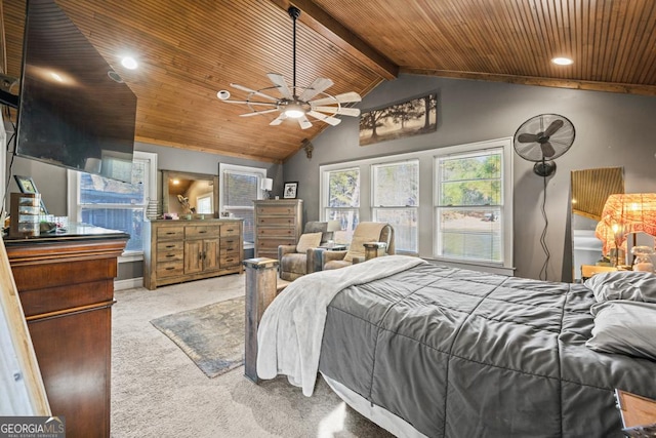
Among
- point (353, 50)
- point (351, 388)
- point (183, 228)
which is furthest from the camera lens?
point (183, 228)

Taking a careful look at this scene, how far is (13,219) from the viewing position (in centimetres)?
104

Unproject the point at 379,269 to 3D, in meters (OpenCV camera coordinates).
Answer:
(0.40, 0.38, 2.23)

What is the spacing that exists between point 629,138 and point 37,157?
15.1ft

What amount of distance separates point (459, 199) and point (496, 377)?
345cm

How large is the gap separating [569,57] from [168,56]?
167 inches

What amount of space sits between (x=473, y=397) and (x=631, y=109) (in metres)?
3.57

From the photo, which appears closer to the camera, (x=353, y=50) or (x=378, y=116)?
(x=353, y=50)

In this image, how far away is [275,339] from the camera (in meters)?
1.86

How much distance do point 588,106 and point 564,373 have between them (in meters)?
3.42

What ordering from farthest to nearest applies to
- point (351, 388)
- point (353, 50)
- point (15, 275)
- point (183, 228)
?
1. point (183, 228)
2. point (353, 50)
3. point (351, 388)
4. point (15, 275)

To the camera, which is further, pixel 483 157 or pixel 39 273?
pixel 483 157

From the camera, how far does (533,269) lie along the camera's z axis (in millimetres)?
3553

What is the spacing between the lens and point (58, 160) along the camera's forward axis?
4.21 ft

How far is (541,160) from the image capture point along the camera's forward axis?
11.0 feet

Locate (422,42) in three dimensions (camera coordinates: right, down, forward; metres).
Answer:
(1.08, -2.01, 3.32)

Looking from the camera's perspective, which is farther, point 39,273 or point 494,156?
point 494,156

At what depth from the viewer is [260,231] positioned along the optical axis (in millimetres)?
5711

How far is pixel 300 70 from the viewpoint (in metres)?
4.16

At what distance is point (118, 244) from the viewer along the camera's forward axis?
1184mm

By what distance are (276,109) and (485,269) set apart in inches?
130

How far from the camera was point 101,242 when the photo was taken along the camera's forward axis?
113 cm

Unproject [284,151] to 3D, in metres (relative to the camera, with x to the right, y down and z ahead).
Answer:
(-0.93, -1.45, 6.24)
